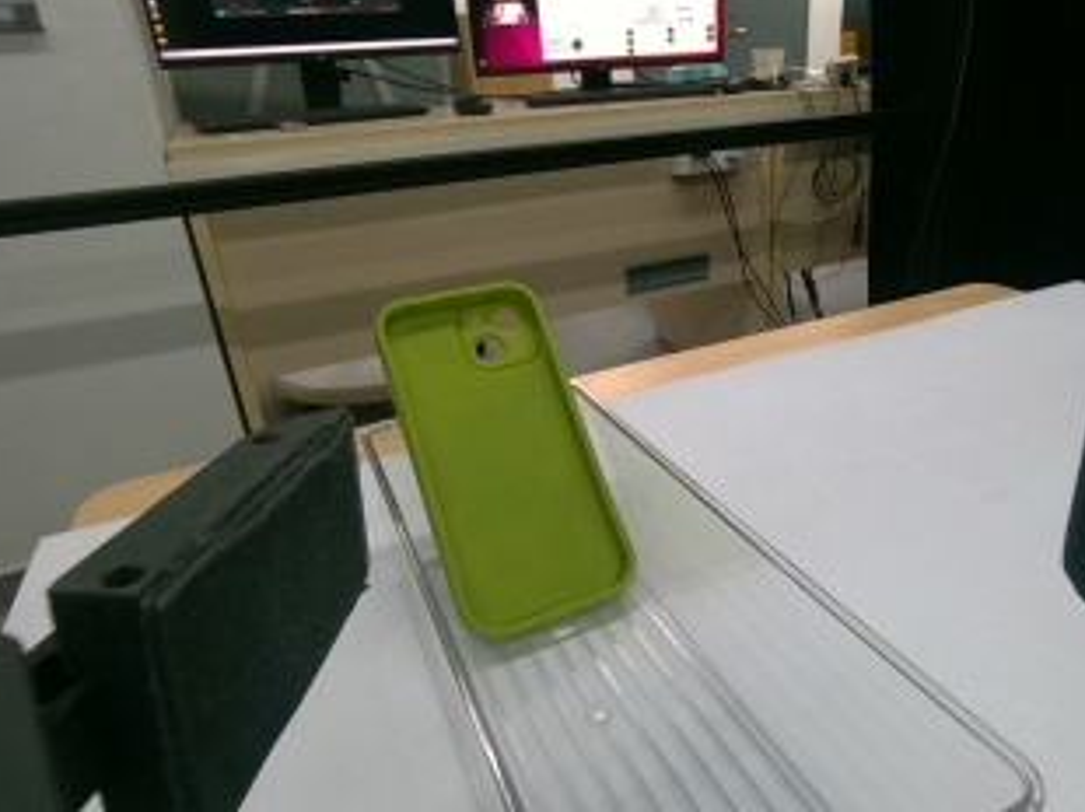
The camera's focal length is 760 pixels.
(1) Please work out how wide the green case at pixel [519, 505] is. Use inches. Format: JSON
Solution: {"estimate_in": 2.9}
